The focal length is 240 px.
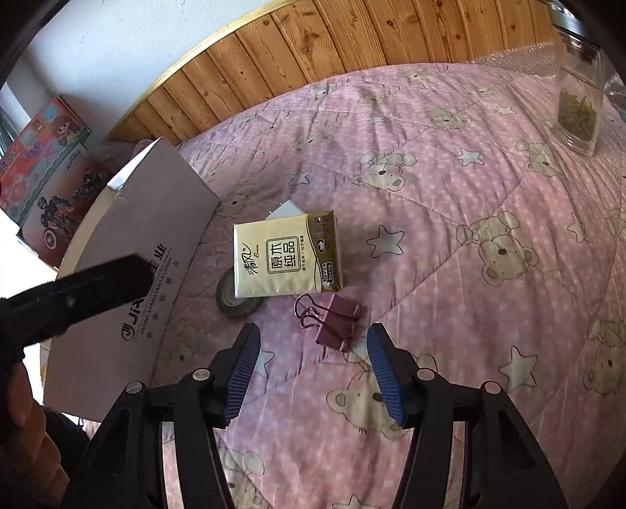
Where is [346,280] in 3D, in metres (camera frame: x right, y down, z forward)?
(0.023, 0.011, 0.167)

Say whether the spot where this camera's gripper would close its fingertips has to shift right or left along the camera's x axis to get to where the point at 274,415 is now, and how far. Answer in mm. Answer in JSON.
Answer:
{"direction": "left", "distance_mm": 27}

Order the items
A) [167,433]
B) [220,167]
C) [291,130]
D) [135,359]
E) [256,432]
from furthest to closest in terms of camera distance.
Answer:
[220,167]
[291,130]
[135,359]
[167,433]
[256,432]

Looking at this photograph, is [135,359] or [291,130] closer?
[135,359]

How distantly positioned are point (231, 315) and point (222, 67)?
567mm

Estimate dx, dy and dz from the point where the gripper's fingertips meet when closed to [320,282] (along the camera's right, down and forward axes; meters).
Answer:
(0.003, -0.026, 0.021)

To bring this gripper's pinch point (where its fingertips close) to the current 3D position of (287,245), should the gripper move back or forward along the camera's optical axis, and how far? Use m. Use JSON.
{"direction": "forward", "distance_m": 0.025}

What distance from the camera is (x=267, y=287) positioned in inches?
6.13

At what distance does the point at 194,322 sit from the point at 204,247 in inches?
3.62

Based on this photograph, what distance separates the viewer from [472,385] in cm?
10.1

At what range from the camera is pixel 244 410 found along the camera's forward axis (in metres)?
0.145

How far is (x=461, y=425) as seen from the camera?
91mm

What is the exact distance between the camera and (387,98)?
0.280 m

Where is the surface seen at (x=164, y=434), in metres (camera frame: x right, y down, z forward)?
(-0.141, 0.161, 0.153)

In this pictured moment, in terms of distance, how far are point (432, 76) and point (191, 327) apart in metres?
0.504

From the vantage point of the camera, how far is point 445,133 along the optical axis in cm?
20.2

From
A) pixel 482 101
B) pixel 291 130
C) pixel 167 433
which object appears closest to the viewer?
pixel 167 433

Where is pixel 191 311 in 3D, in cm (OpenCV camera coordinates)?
(-12.0, 4.5, 21.5)

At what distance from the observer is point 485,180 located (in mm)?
157

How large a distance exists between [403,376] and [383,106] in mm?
332

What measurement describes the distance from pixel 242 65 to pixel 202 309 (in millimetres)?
532

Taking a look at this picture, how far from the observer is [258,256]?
0.158m

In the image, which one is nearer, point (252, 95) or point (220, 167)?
point (220, 167)

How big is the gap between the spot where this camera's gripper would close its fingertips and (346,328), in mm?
27

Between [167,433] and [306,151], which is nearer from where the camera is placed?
[167,433]

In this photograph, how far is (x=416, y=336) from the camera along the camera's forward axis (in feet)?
0.425

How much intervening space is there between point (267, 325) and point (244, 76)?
1.832 feet
